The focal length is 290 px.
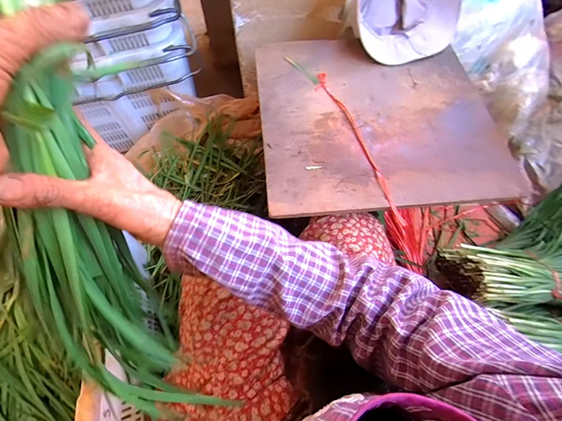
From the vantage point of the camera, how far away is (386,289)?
27.7 centimetres

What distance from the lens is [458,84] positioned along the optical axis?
64.6 cm

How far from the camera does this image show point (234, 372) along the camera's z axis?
0.356 meters

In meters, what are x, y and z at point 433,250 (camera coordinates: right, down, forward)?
(0.440, 0.118, 0.852)

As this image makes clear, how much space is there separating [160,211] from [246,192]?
553 millimetres

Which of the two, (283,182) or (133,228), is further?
(283,182)

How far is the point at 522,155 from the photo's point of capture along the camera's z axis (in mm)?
883

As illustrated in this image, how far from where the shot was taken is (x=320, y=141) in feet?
1.780

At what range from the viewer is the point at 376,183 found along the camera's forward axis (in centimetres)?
50.2

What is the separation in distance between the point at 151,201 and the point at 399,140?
1.557ft

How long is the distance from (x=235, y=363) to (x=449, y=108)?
1.991ft

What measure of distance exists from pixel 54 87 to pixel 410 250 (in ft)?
2.765

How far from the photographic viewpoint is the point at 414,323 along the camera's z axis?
25.0cm

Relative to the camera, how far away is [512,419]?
163 millimetres

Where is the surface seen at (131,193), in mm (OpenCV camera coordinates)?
(-112, -13, 214)

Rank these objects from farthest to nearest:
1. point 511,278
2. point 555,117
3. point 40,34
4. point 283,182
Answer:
point 555,117
point 511,278
point 283,182
point 40,34

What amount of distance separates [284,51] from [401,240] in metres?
0.579

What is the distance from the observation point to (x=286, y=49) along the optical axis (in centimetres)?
67.7

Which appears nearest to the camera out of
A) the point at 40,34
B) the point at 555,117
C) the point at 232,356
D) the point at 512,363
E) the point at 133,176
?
the point at 40,34

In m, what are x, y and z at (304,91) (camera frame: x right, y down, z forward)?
(0.046, -0.245, 0.607)

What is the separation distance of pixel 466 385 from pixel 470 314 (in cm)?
8.4

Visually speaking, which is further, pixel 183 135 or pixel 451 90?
pixel 183 135

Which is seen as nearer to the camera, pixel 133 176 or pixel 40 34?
pixel 40 34
